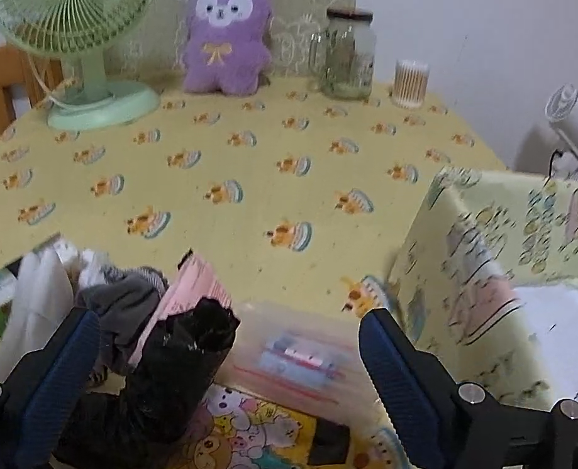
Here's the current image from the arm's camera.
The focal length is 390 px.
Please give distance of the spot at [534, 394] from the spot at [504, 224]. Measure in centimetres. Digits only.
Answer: 14.2
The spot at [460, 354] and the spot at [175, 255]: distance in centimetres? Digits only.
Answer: 20.9
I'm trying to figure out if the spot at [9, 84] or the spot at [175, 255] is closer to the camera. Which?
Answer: spot at [175, 255]
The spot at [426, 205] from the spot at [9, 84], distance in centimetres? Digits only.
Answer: 78.6
